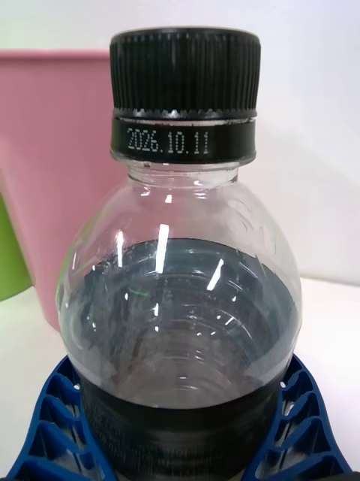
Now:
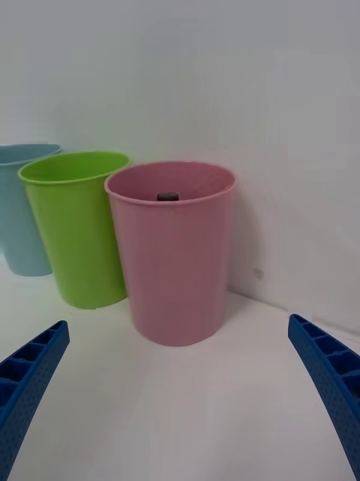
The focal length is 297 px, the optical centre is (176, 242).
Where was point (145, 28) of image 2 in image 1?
out of view
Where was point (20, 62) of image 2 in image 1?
out of view
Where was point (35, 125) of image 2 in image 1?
out of view
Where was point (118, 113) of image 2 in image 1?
out of view
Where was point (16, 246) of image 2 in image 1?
out of view
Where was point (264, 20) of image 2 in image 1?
out of view
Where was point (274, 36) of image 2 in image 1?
out of view
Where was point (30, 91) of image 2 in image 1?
out of view
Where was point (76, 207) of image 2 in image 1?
out of view
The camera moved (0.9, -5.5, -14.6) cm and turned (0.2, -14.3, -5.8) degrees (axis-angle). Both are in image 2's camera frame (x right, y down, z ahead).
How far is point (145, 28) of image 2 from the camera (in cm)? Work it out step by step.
In image 1: out of view, so can't triangulate
Estimated depth ≈ 40.4 cm
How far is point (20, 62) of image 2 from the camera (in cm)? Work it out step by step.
In image 1: out of view, so can't triangulate
Estimated depth ≈ 55.6 cm
